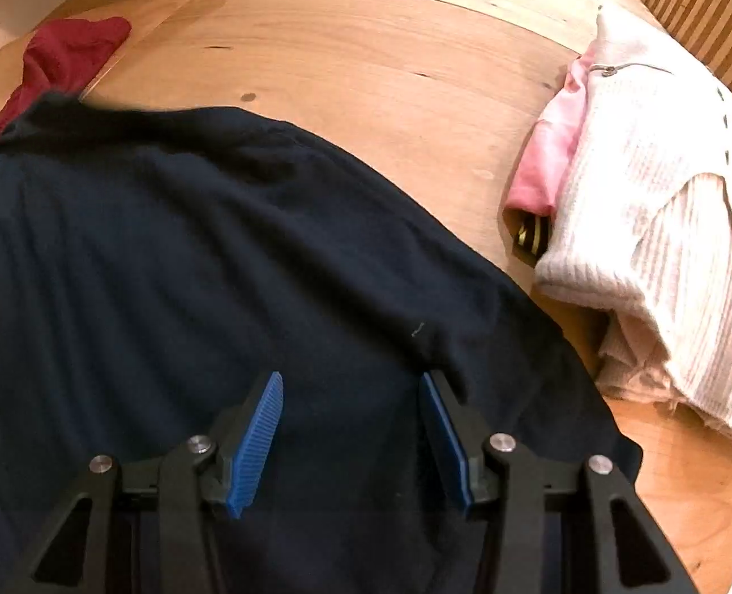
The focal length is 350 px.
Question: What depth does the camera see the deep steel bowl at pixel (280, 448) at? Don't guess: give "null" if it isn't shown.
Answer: null

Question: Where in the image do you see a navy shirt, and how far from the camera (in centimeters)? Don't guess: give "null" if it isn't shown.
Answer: (214, 272), 12.9cm

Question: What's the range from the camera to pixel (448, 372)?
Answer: 11.8cm

